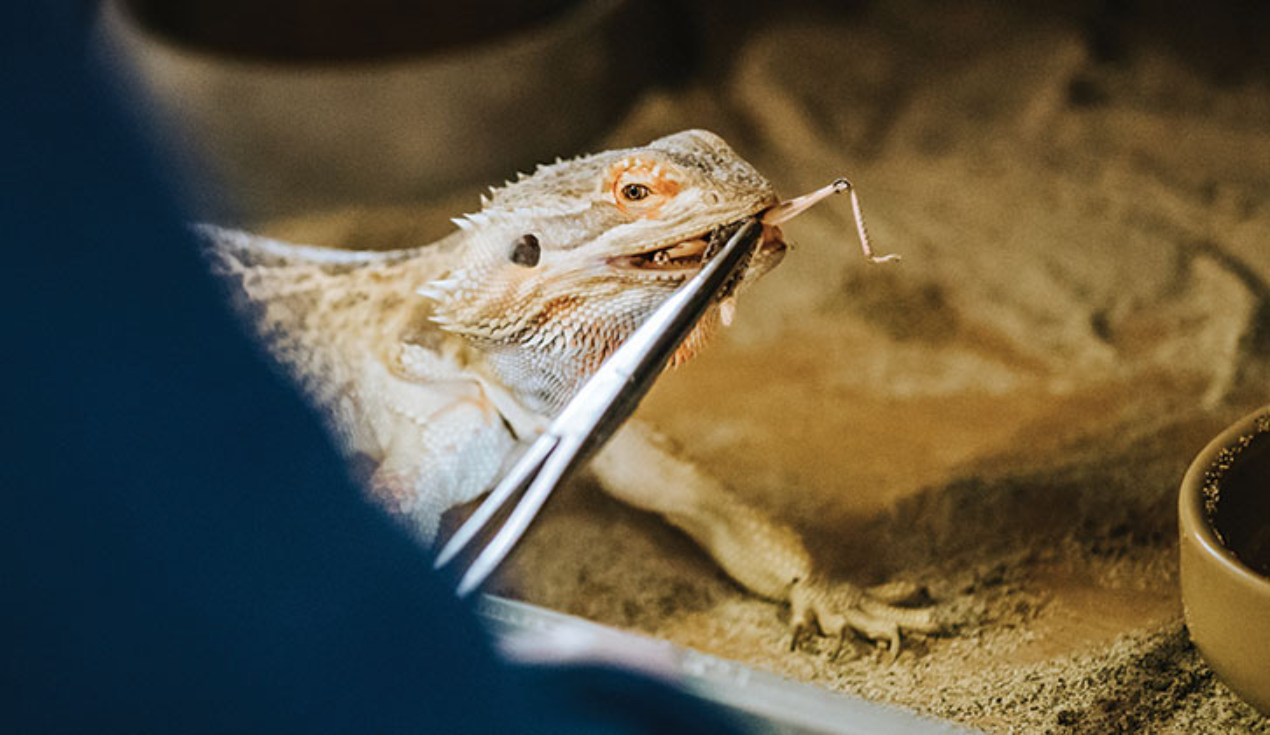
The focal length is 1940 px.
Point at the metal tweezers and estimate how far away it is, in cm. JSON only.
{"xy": [597, 412], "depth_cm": 46.7}
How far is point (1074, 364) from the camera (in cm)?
69.2
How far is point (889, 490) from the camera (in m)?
0.62
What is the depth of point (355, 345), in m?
0.60
